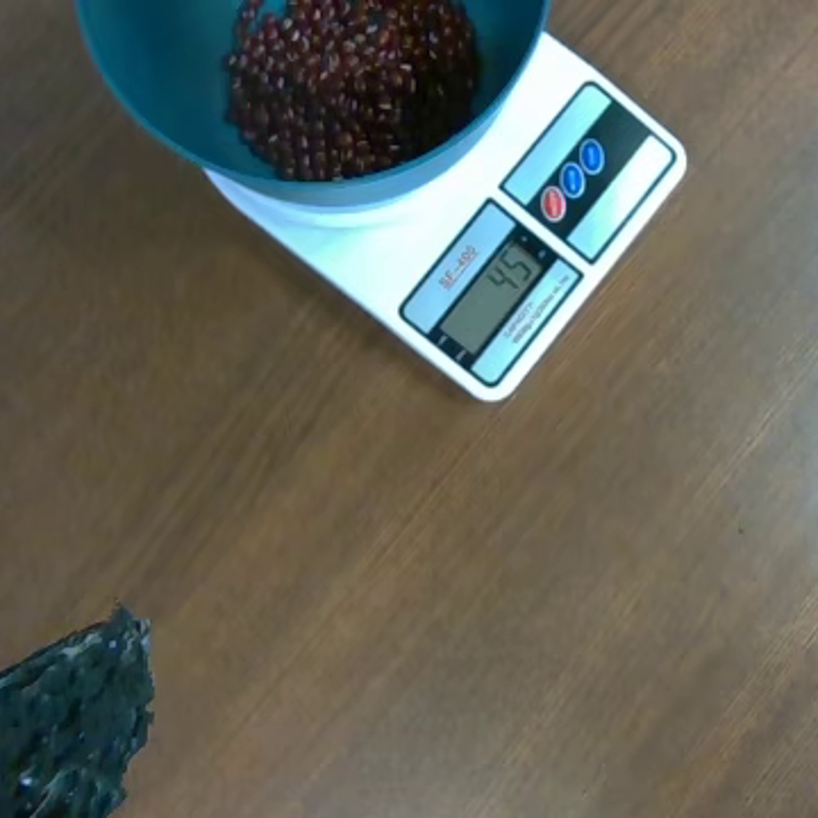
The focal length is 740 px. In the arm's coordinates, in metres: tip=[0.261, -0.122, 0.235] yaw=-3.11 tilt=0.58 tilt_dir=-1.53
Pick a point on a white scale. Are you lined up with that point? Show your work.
White scale: pixel (473, 262)
Going straight down, the gripper lands at: (503, 548)
Offset right in the picture ≈ -0.014 m
Offset up in the picture ≈ 0.128 m
Picture right, in the arm's axes = (cos(yaw), sin(yaw)) = (cos(-3.11), sin(-3.11)) = (-1.000, -0.032)
Picture up, in the arm's axes = (-sin(yaw), cos(yaw)) = (0.032, -1.000)
Move = offset right × picture right + offset up × picture up = -0.014 × (-1.000, -0.032) + 0.128 × (0.032, -1.000) = (0.018, -0.128) m
Goal = tip + move = (0.261, -0.122) + (0.018, -0.128) = (0.279, -0.250) m
Length of the move = √(0.018² + (-0.128)²) = 0.129 m
Lined up (within 0.02 m)? 0.129 ≥ 0.02, so no
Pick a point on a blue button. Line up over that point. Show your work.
Blue button: pixel (589, 151)
Going straight down, the gripper lands at: (503, 548)
Offset right in the picture ≈ 0.039 m
Offset up in the picture ≈ 0.181 m
Picture right, in the arm's axes = (cos(yaw), sin(yaw)) = (cos(-3.11), sin(-3.11)) = (-1.000, -0.032)
Picture up, in the arm's axes = (-sin(yaw), cos(yaw)) = (0.032, -1.000)
Move = offset right × picture right + offset up × picture up = 0.039 × (-1.000, -0.032) + 0.181 × (0.032, -1.000) = (-0.033, -0.182) m
Goal = tip + move = (0.261, -0.122) + (-0.033, -0.182) = (0.228, -0.304) m
Length of the move = √((-0.033)² + (-0.182)²) = 0.185 m
Lined up before moving (within 0.02 m)? 0.185 ≥ 0.02, so no
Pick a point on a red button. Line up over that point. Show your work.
Red button: pixel (555, 203)
Going straight down, the gripper lands at: (503, 548)
Offset right in the picture ≈ 0.023 m
Offset up in the picture ≈ 0.156 m
Picture right, in the arm's axes = (cos(yaw), sin(yaw)) = (cos(-3.11), sin(-3.11)) = (-1.000, -0.032)
Picture up, in the arm's axes = (-sin(yaw), cos(yaw)) = (0.032, -1.000)
Move = offset right × picture right + offset up × picture up = 0.023 × (-1.000, -0.032) + 0.156 × (0.032, -1.000) = (-0.018, -0.157) m
Goal = tip + move = (0.261, -0.122) + (-0.018, -0.157) = (0.243, -0.279) m
Length of the move = √((-0.018)² + (-0.157)²) = 0.158 m
Lined up before moving (within 0.02 m)? 0.158 ≥ 0.02, so no
